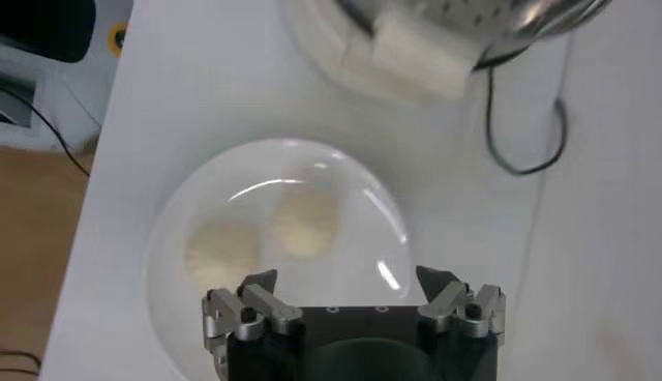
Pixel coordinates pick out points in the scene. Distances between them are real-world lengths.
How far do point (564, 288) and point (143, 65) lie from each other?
0.666 meters

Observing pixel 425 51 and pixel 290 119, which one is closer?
pixel 425 51

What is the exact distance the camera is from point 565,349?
53.9 cm

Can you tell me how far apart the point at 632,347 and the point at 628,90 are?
43.3 cm

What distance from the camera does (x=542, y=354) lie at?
527mm

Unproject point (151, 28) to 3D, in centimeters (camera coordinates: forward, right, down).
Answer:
(37.5, -20.2, -18.7)

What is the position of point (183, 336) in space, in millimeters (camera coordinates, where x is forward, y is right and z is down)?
(387, -171, 160)

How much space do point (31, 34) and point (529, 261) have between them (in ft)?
3.504

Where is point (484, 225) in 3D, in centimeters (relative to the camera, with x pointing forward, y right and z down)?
(49.5, 22.0, 4.1)

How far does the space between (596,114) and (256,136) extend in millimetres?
539

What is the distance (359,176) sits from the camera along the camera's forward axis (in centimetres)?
42.1

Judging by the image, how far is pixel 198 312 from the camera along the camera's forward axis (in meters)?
0.390

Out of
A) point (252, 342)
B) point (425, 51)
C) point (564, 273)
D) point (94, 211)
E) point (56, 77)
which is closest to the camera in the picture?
point (252, 342)

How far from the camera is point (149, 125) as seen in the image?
37.7 cm

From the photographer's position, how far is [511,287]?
0.509 metres

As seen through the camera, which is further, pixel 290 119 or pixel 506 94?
pixel 506 94

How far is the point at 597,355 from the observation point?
55.7cm

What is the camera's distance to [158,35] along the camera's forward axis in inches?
14.83

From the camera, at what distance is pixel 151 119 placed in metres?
0.377

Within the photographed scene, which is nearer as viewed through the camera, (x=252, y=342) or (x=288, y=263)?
(x=252, y=342)

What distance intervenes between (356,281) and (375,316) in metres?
0.286

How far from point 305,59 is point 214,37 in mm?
108

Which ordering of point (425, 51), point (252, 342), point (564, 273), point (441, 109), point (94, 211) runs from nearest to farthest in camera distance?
point (252, 342) < point (425, 51) < point (94, 211) < point (441, 109) < point (564, 273)
